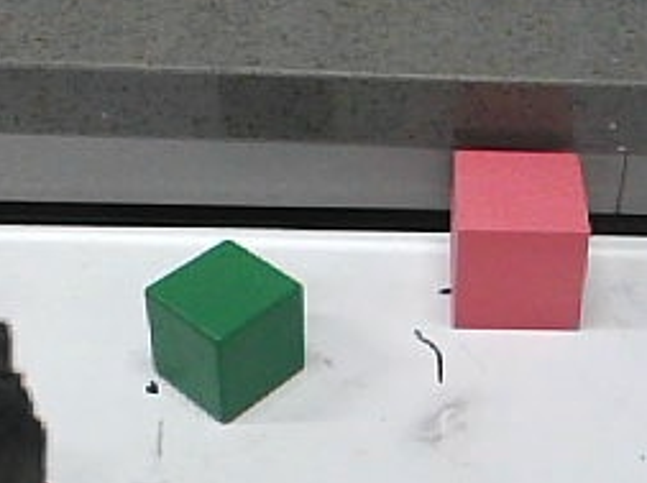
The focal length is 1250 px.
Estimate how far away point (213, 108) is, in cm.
59.9
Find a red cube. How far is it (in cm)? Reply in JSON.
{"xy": [517, 198], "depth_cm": 56.4}
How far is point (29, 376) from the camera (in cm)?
54.9
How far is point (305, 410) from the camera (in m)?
0.54
